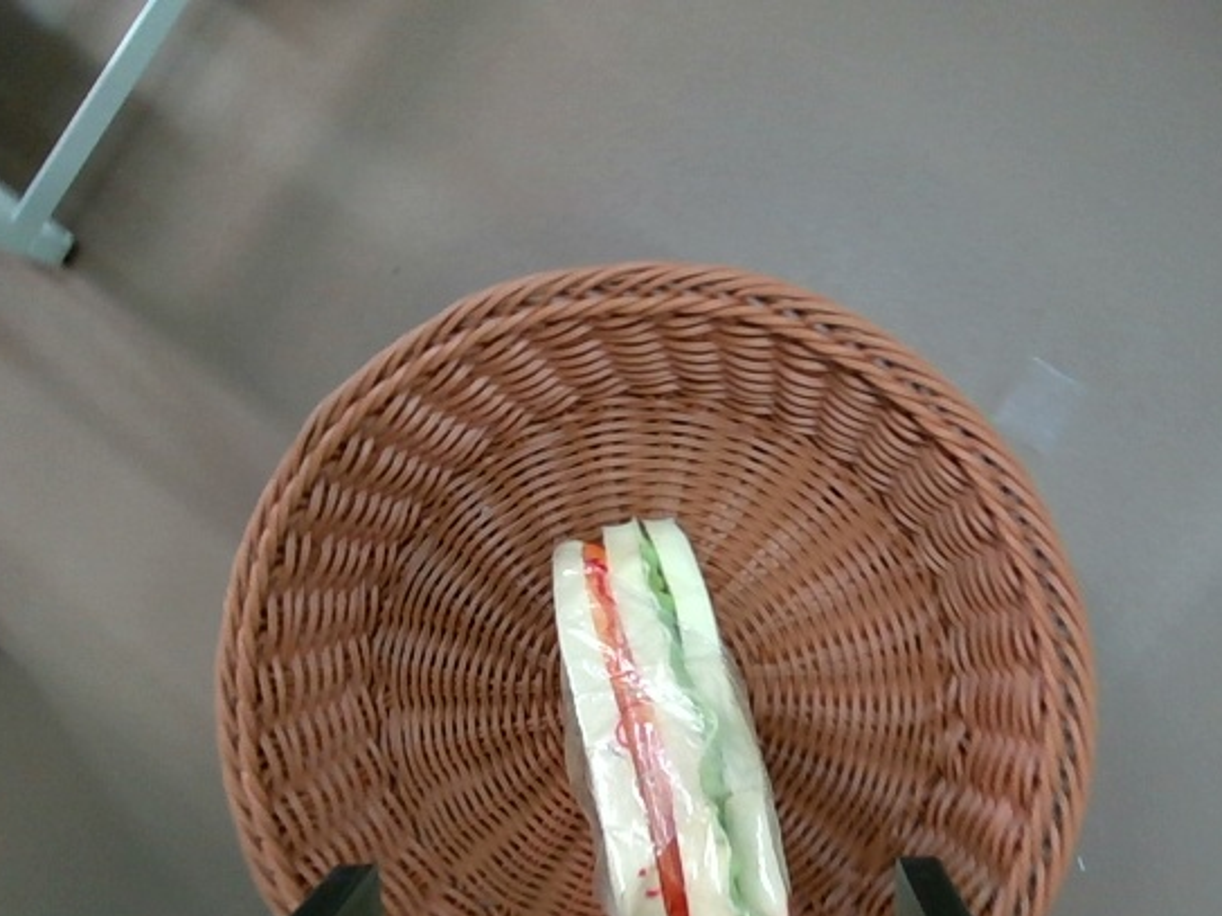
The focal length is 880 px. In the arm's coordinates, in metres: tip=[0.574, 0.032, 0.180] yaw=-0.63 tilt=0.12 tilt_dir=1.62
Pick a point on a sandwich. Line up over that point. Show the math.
Sandwich: at (658, 755)
Where the gripper would land: (678, 708)
Offset right in the picture ≈ -0.005 m
Offset up in the picture ≈ -0.011 m
Picture right, in the arm's axes = (cos(yaw), sin(yaw)) = (cos(-0.63), sin(-0.63)) = (0.808, -0.589)
Picture up, in the arm's axes = (-sin(yaw), cos(yaw)) = (0.589, 0.808)
Move = offset right · picture right + offset up · picture up = -0.005 · (0.808, -0.589) + (-0.011) · (0.589, 0.808) = (-0.011, -0.006) m
New position = tip + move = (0.574, 0.032) + (-0.011, -0.006) = (0.563, 0.026) m
Length of the move = √((-0.011)² + (-0.006)²) = 0.013 m
Lined up before the move (within 0.02 m)? 0.013 < 0.02, so yes
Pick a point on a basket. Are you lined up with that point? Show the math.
Basket: at (424, 494)
Where the gripper would land: (678, 708)
Offset right in the picture ≈ -0.102 m
Offset up in the picture ≈ 0.063 m
Picture right, in the arm's axes = (cos(yaw), sin(yaw)) = (cos(-0.63), sin(-0.63)) = (0.808, -0.589)
Picture up, in the arm's axes = (-sin(yaw), cos(yaw)) = (0.589, 0.808)
Move = offset right · picture right + offset up · picture up = -0.102 · (0.808, -0.589) + 0.063 · (0.589, 0.808) = (-0.045, 0.111) m
New position = tip + move = (0.574, 0.032) + (-0.045, 0.111) = (0.529, 0.143) m
Length of the move = √((-0.045)² + 0.111²) = 0.120 m
Lined up (within 0.02 m)? 0.120 ≥ 0.02, so no
